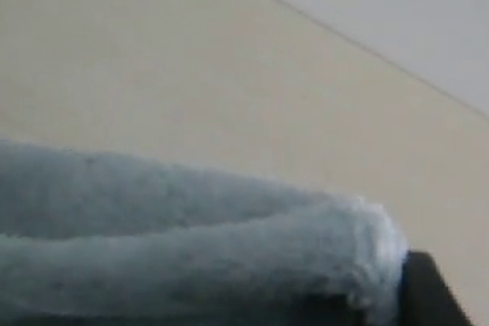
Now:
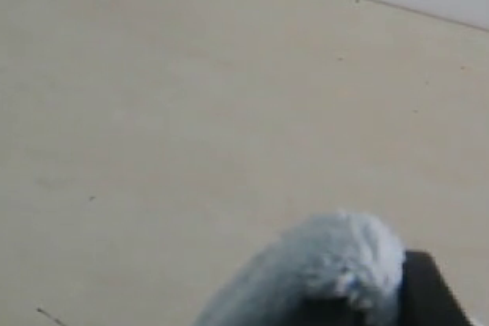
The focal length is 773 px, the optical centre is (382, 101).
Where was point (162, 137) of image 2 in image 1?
[62, 9]
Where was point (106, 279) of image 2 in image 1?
[7, 82]
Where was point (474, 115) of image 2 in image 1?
[280, 60]
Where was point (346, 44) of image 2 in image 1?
out of view
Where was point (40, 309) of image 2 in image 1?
out of view
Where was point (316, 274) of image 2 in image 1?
moved
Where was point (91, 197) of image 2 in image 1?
[5, 30]
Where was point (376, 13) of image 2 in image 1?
out of view
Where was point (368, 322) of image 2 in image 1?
on the gripper
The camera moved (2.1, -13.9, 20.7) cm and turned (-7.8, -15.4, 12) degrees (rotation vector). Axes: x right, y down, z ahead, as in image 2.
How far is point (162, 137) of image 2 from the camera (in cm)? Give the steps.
Same point in image 1: (62, 9)
Lens distortion: small
Corrected for the turn = (62, 9) rotated by (7.8, 15.4, -12) degrees = (259, -45)
Shift in y = -45 - 137 = -182 px
Pixels from centre = -45 - 101 = -146 px
Depth = (focal length · move down - pixels from centre · move ahead) / shift = (773 · (-13.9) - (-146) · 20.7) / (-182) = (-10744.7 - (-3022.2)) / (-182) = -7722.5 / (-182) = 42.4 cm
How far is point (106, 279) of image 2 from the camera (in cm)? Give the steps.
Same point in image 1: (7, 82)
Lens distortion: small
Corrected for the turn = (7, 82) rotated by (7.8, 15.4, -12) degrees = (230, 34)
Shift in y = 34 - 279 = -245 px
Pixels from centre = 34 - 101 = -67 px
Depth = (focal length · move down - pixels from centre · move ahead) / shift = (773 · (-13.9) - (-67) · 20.7) / (-245) = (-10744.7 - (-1386.9)) / (-245) = -9357.8 / (-245) = 38.2 cm
